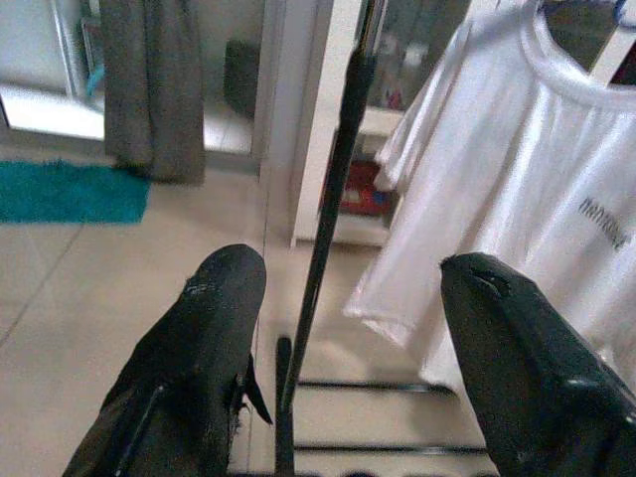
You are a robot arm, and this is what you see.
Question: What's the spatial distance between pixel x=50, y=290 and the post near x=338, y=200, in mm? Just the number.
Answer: 813

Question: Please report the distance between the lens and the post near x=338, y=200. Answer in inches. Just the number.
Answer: 19.2

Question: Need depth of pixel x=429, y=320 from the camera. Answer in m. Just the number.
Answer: 0.662

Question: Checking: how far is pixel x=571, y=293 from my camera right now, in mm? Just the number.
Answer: 521

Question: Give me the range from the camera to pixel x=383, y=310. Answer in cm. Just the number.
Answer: 68.3

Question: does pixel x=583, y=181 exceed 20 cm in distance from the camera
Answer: yes

